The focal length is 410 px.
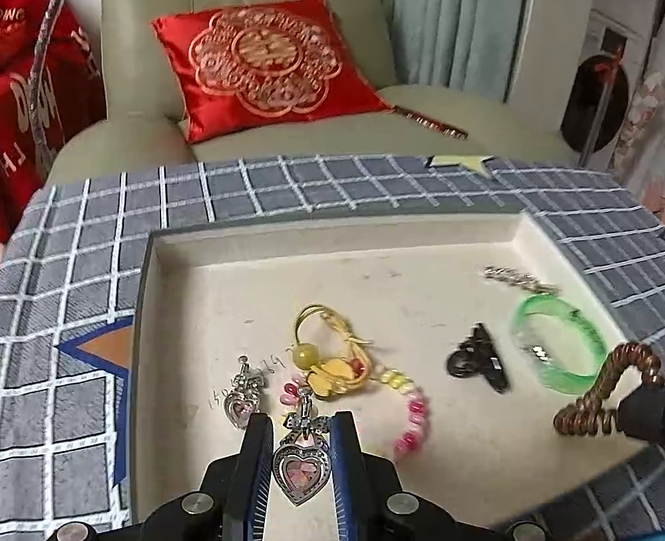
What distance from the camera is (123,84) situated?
0.819 m

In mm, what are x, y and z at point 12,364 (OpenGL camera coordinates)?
(-202, -53, -197)

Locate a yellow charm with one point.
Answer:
[331,356]

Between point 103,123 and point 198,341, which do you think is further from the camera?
point 103,123

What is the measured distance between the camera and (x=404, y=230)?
0.300 meters

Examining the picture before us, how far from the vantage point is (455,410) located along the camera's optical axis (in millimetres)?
204

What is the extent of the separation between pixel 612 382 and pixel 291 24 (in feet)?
2.979

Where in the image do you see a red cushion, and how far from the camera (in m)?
(265,57), 0.749 m

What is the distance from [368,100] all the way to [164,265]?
694mm

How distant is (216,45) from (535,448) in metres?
0.852

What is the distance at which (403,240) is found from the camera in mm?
304

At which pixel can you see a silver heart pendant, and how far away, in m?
[299, 466], 0.118 m

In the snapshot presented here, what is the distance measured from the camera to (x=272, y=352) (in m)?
0.222

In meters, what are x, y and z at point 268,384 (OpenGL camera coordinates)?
(-0.033, -0.059, -0.206)

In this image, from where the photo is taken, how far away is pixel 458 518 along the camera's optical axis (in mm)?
159

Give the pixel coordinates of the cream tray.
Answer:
[431, 257]

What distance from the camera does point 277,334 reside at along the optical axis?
0.765ft

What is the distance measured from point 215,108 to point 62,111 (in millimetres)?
568

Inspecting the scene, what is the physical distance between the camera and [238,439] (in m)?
0.180

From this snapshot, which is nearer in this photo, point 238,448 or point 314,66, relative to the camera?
point 238,448
